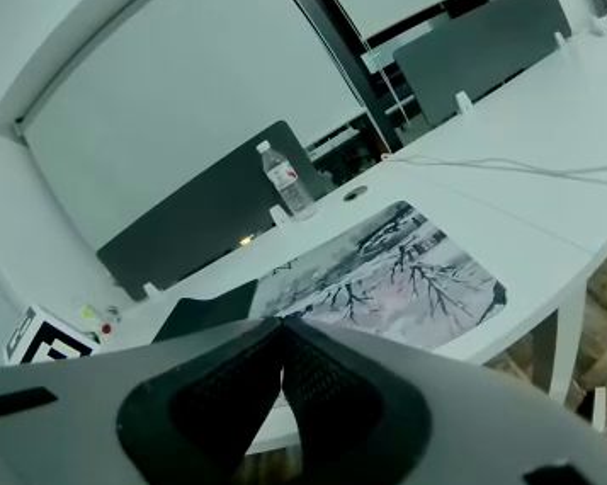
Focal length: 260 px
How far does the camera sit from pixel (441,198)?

Maybe 39.3cm.

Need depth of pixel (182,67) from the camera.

That's 69.0cm.

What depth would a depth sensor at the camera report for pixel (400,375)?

Roughly 7.3cm.

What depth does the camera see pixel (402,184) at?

Roughly 51.5cm.

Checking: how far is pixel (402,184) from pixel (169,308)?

The distance is about 66.6cm.

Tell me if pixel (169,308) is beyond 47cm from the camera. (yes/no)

Yes

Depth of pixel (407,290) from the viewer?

Depth: 29.4cm.

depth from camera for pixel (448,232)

The camera is 32.4cm from pixel (448,232).

